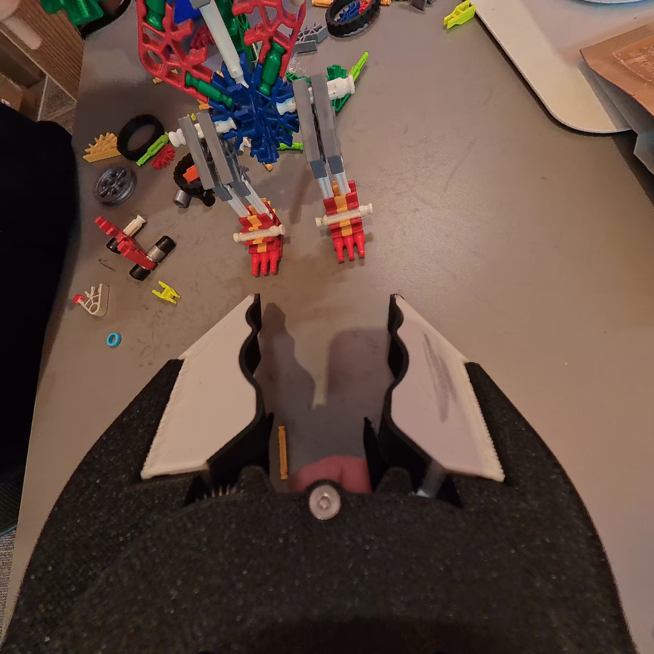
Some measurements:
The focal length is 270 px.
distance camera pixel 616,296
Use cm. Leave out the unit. 12.8
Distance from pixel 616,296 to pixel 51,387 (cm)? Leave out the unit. 34.6
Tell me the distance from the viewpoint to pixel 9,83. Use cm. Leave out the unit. 170.0
